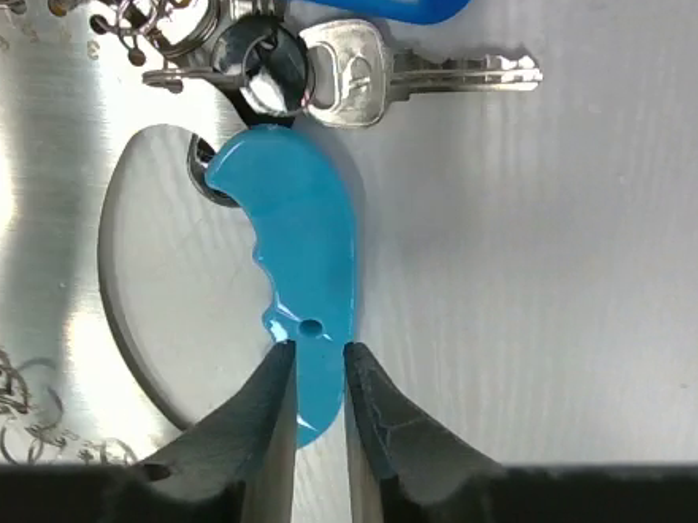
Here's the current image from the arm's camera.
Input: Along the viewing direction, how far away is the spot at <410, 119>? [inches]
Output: 5.8
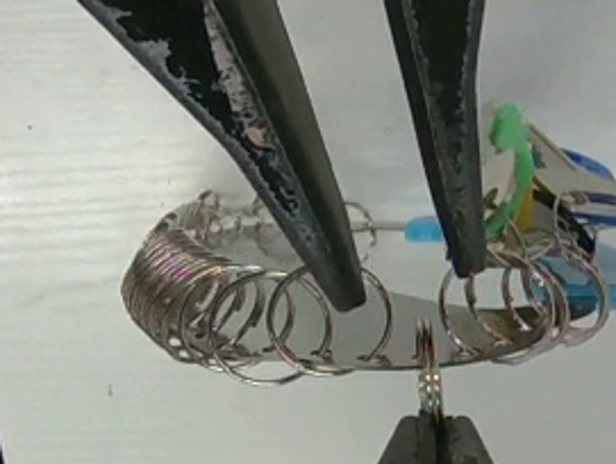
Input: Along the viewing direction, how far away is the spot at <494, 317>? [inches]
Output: 6.3
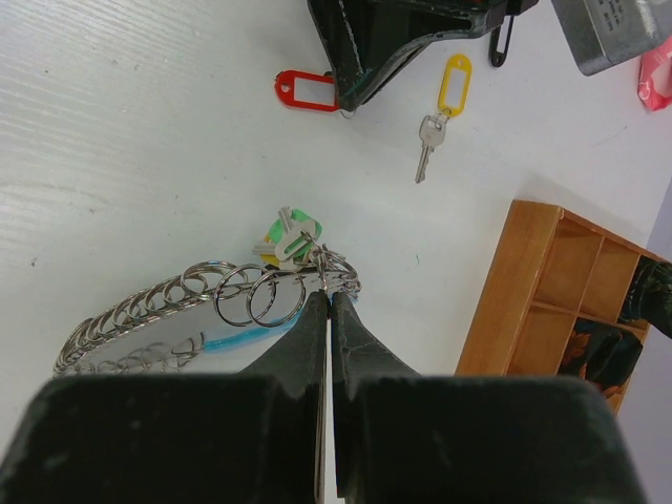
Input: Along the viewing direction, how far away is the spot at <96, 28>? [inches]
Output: 8.1
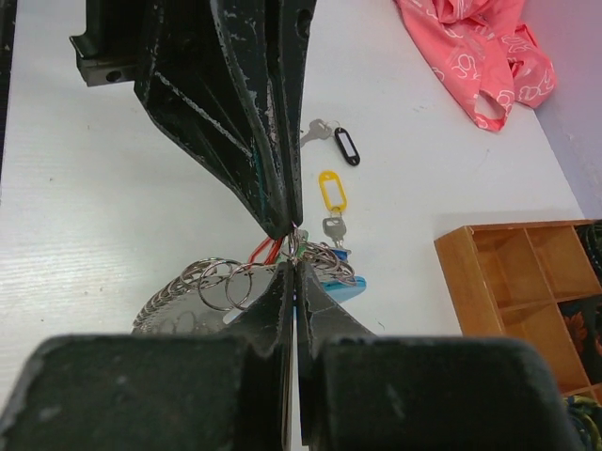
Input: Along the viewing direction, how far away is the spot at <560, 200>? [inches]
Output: 20.8
